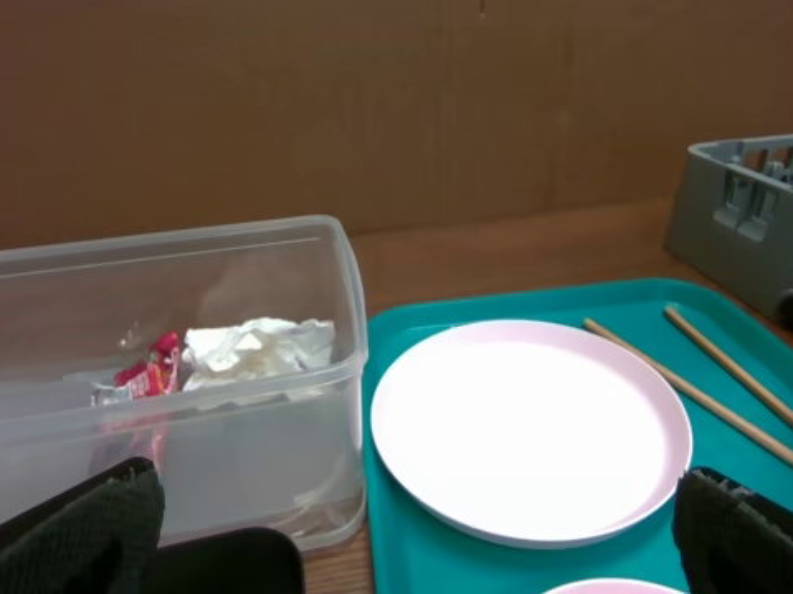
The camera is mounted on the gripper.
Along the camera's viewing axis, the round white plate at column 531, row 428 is 335 millimeters out.
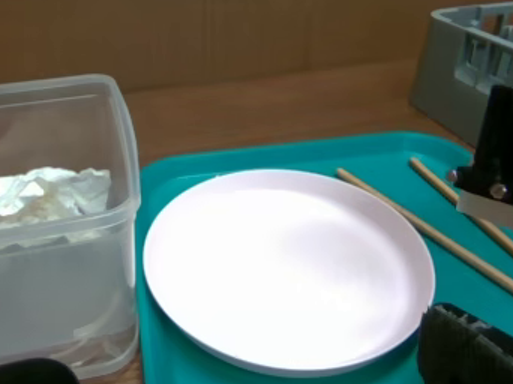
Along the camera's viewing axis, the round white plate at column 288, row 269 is 334 millimeters out.
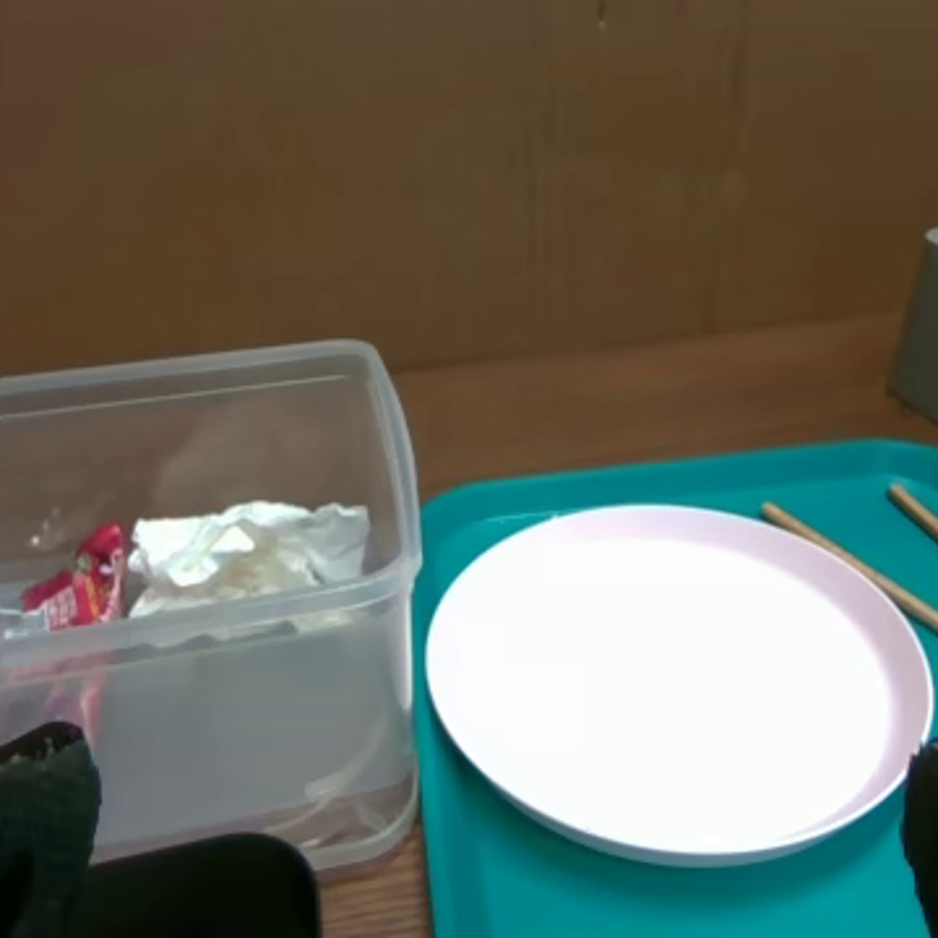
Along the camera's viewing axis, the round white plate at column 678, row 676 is 335 millimeters out.
